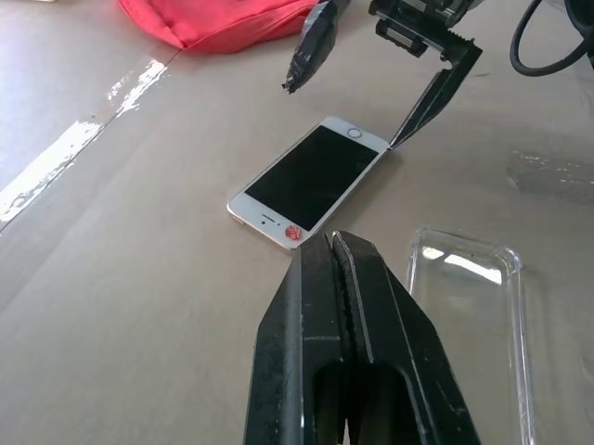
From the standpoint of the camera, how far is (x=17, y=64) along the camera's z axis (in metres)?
0.289

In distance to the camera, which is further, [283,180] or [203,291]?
[283,180]

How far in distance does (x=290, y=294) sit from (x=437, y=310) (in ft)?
0.483

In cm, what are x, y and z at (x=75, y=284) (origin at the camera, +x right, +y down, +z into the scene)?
(-11.6, 3.2, 19.2)

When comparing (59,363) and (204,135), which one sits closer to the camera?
(59,363)

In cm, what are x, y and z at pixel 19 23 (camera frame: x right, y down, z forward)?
(-24.6, -17.8, 32.4)

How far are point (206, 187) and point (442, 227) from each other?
0.150 m

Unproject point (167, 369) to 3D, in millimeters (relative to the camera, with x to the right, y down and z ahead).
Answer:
(-60, 68, 169)

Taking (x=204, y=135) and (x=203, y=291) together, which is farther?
(x=204, y=135)

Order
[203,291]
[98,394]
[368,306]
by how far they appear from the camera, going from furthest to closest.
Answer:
[203,291], [98,394], [368,306]

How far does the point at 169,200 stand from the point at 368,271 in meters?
0.183

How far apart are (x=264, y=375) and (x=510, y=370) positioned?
16.5cm

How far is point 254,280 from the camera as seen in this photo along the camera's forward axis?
0.664ft

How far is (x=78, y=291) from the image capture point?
189mm

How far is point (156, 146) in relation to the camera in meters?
0.258

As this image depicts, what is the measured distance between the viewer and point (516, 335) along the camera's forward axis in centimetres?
18.5

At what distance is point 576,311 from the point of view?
0.642 ft

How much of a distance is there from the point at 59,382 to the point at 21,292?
57mm

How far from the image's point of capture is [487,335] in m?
0.184

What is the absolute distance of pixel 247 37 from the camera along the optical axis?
1.075ft

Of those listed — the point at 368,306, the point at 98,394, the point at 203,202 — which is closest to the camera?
the point at 368,306

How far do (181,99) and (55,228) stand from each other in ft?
0.453

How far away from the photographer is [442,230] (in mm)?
226
